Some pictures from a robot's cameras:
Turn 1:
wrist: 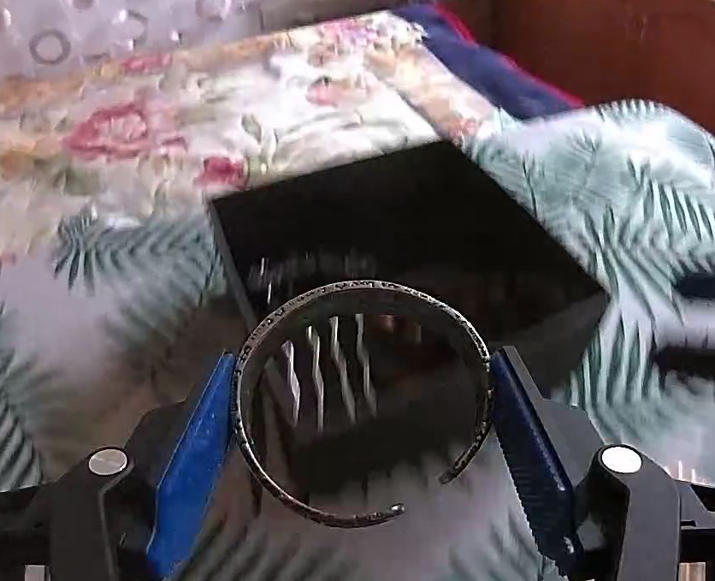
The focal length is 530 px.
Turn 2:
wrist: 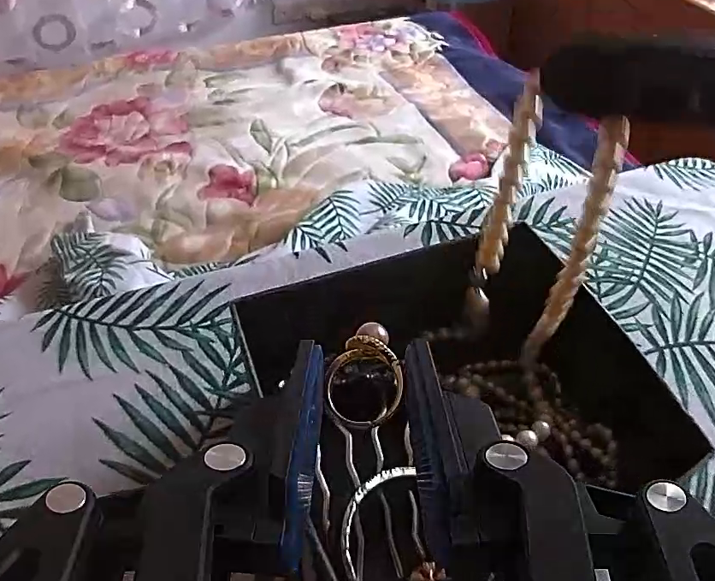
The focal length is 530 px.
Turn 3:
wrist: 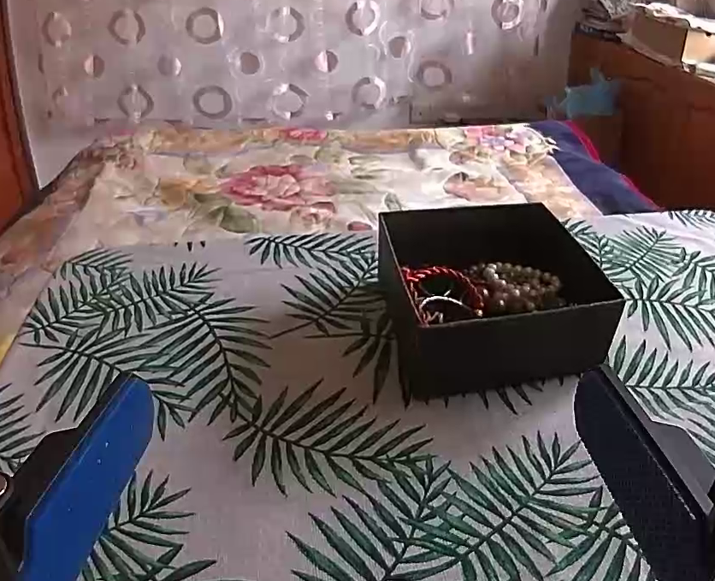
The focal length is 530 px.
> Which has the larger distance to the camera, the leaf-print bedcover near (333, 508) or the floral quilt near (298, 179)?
The farther one is the floral quilt.
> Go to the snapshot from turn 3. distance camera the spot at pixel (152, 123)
Roughly 201.2 centimeters.
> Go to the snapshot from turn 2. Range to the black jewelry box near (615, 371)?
Estimated at 18.0 centimeters.
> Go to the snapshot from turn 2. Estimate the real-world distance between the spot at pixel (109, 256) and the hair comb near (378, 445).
Just about 49.6 centimeters.
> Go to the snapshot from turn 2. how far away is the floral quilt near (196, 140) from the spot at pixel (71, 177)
It comes to 23.2 centimeters.
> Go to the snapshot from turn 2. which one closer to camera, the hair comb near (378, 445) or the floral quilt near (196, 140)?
Looks like the hair comb.
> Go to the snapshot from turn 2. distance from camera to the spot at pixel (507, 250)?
Depth: 21.4 centimeters.
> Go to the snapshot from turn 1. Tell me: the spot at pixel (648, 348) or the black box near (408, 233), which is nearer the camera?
The spot at pixel (648, 348) is the nearer one.
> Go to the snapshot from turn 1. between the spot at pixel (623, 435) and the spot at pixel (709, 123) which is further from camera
Probably the spot at pixel (709, 123).
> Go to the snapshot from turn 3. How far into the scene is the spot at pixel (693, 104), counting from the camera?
It's roughly 140.5 centimeters from the lens.
